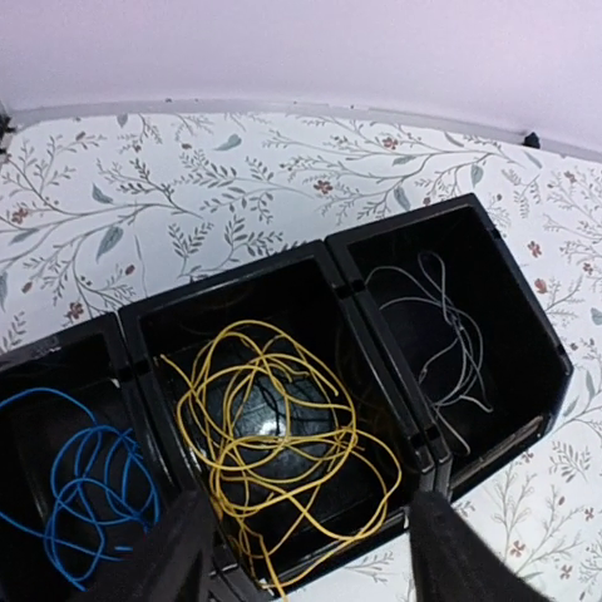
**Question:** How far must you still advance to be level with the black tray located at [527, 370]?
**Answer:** Close to 16.1 cm.

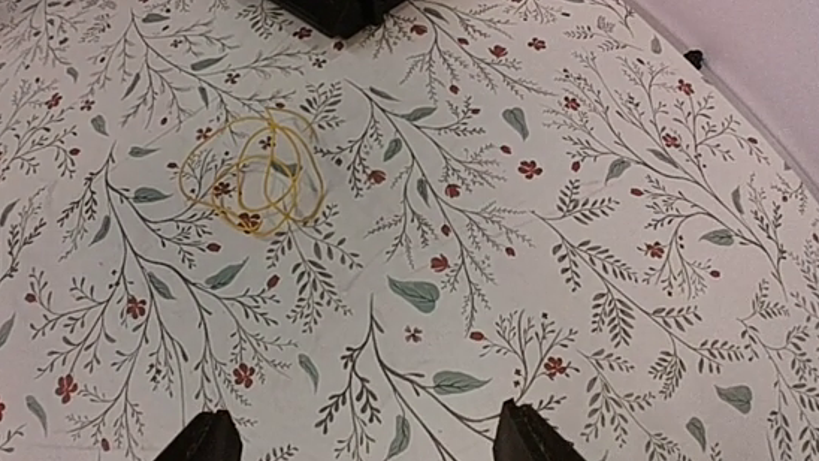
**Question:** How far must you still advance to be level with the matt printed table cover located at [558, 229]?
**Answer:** Close to 21.2 cm.

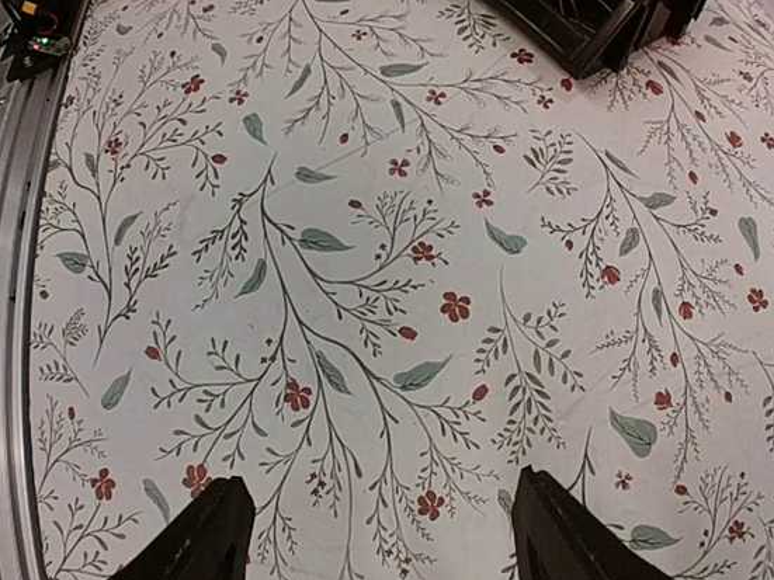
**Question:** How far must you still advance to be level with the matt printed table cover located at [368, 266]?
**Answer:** Close to 17.6 cm.

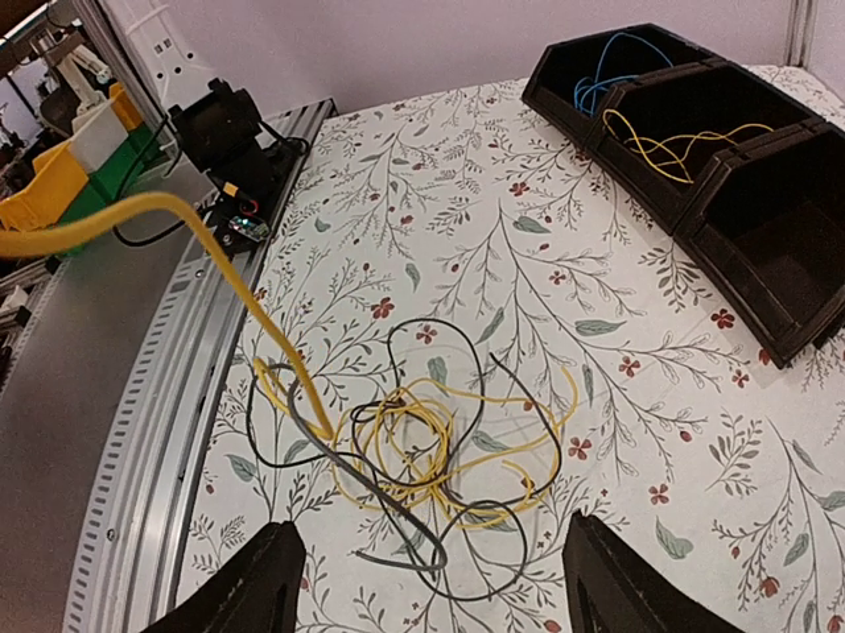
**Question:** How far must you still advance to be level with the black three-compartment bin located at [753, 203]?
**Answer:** Close to 20.9 cm.

